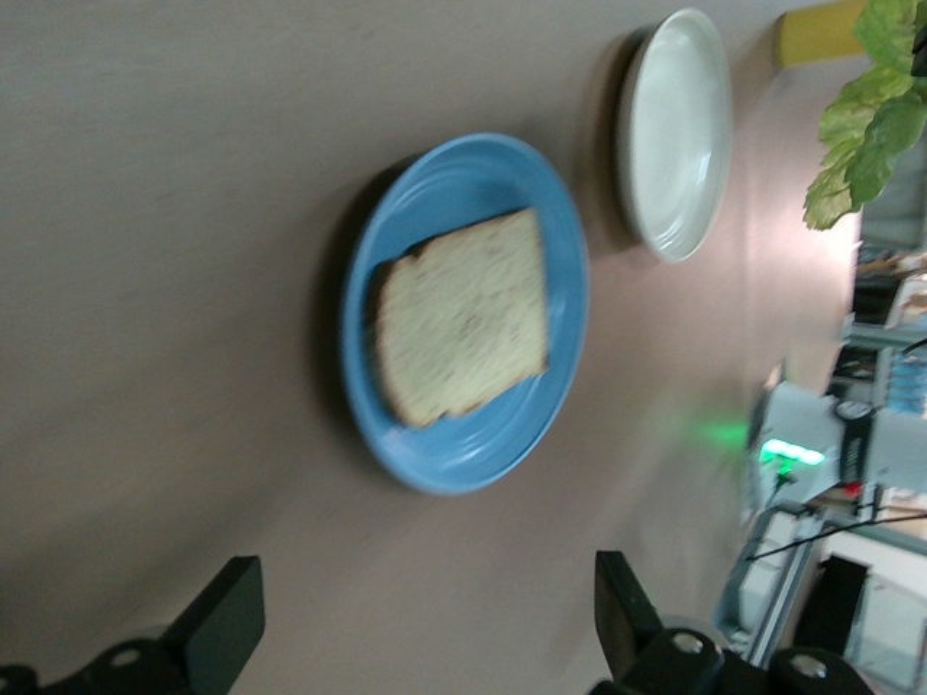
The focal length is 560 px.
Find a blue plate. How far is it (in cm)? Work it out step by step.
Pixel: (471, 180)
Opposite edges: (429, 490), (500, 135)
Span in the image = sqrt((500 - 429)^2 + (490 - 135)^2) = 362 px
Actual span: about 19.7 cm
Distance from the camera = focal length * actual span / span in the image = 560 * 19.7 / 362 = 30.5 cm
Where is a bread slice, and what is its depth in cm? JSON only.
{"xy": [461, 303], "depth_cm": 31.1}
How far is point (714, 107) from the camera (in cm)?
53.5
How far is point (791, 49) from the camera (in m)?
0.70
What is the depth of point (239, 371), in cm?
23.9
